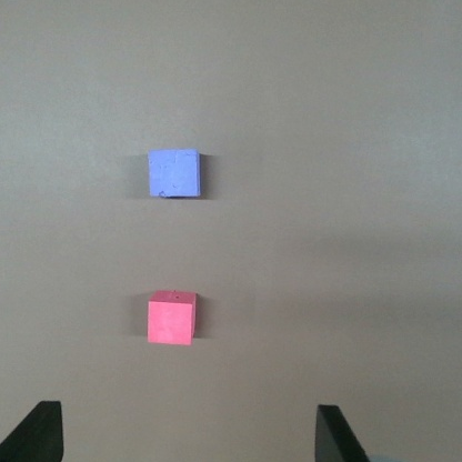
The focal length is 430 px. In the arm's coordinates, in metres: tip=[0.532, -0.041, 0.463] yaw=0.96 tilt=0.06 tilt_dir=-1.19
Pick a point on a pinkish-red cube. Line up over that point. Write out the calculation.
Pinkish-red cube: pixel (170, 318)
Where the gripper would land: (221, 264)
Error right in the picture ≈ -0.068 m
Error up in the picture ≈ -0.066 m
Picture right, in the arm's axes = (cos(yaw), sin(yaw)) = (cos(0.96), sin(0.96)) = (0.574, 0.819)
Picture up, in the arm's axes = (-sin(yaw), cos(yaw)) = (-0.819, 0.574)
Move = error right · picture right + error up · picture up = -0.068 · (0.574, 0.819) + (-0.066) · (-0.819, 0.574) = (0.015, -0.094) m
Goal = tip + move = (0.532, -0.041) + (0.015, -0.094) = (0.547, -0.135) m
Distance to move = √(0.015² + (-0.094)²) = 0.095 m
Lined up before the move (within 0.02 m)? 0.095 ≥ 0.02, so no
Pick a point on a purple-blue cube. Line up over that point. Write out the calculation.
Purple-blue cube: pixel (174, 172)
Where the gripper would land: (221, 264)
Error right in the picture ≈ -0.056 m
Error up in the picture ≈ 0.127 m
Picture right, in the arm's axes = (cos(yaw), sin(yaw)) = (cos(0.96), sin(0.96)) = (0.574, 0.819)
Picture up, in the arm's axes = (-sin(yaw), cos(yaw)) = (-0.819, 0.574)
Move = error right · picture right + error up · picture up = -0.056 · (0.574, 0.819) + 0.127 · (-0.819, 0.574) = (-0.136, 0.027) m
Goal = tip + move = (0.532, -0.041) + (-0.136, 0.027) = (0.396, -0.014) m
Distance to move = √((-0.136)² + 0.027²) = 0.139 m
Lined up before the move (within 0.02 m)? 0.139 ≥ 0.02, so no
